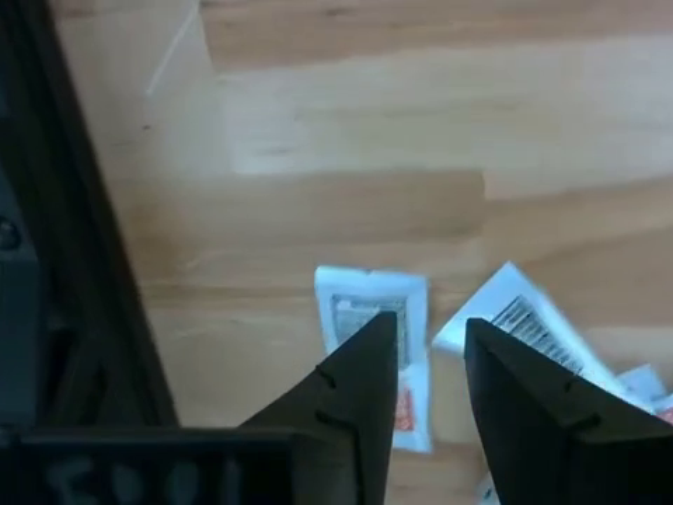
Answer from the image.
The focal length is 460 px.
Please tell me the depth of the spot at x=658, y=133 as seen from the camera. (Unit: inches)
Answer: 3.9
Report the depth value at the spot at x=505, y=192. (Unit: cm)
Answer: 11.8
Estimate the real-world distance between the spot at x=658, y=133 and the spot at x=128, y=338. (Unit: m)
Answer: 0.170
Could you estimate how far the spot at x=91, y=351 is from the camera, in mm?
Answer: 151
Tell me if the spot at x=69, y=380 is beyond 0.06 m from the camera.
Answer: yes
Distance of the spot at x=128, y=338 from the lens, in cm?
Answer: 16.3
